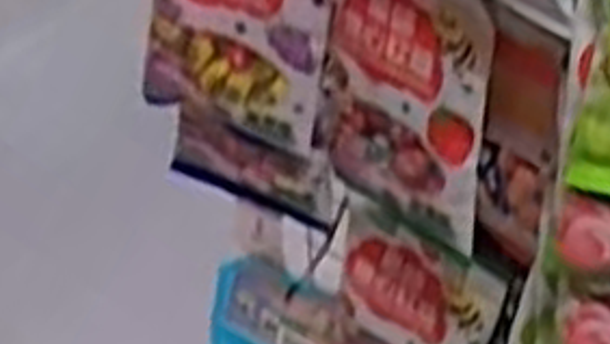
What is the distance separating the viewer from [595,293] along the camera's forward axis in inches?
29.69

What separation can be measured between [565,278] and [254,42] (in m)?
0.271

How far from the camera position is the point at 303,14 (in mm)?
898

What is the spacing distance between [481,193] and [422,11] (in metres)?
0.117

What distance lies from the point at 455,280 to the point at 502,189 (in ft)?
0.399

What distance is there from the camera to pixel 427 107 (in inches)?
33.22

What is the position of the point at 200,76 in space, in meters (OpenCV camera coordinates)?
(-0.068, -0.062, 0.951)

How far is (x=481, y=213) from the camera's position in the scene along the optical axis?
34.12 inches

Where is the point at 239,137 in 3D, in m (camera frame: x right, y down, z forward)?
(-0.044, -0.023, 0.977)

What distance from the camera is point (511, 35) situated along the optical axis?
777mm

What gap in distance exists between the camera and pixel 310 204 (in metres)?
1.005

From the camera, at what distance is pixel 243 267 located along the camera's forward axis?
3.652ft

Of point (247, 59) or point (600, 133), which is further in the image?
point (247, 59)

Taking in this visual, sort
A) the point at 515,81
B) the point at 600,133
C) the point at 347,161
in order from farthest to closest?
the point at 347,161, the point at 515,81, the point at 600,133

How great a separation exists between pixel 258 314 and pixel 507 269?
28.1 cm

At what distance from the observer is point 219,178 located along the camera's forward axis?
1028 millimetres

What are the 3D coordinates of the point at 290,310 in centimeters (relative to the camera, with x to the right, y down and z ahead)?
(-1.1, 10.7, 111.2)

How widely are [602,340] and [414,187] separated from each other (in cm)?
16.2

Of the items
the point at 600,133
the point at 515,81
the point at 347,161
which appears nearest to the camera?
the point at 600,133

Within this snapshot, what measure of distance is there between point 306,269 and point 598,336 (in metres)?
0.355

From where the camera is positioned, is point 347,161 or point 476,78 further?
point 347,161

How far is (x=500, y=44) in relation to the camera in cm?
78.3
